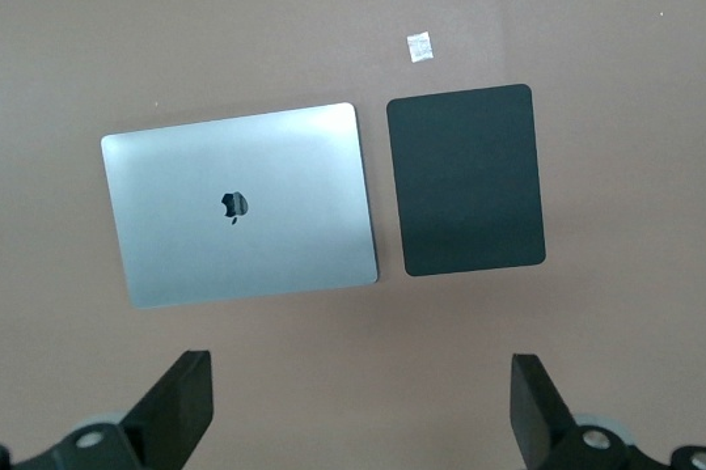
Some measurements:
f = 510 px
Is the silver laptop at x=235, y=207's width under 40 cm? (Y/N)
Y
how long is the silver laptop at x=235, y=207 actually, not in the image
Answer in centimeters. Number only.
30.4
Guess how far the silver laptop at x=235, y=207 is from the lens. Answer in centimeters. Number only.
59.0
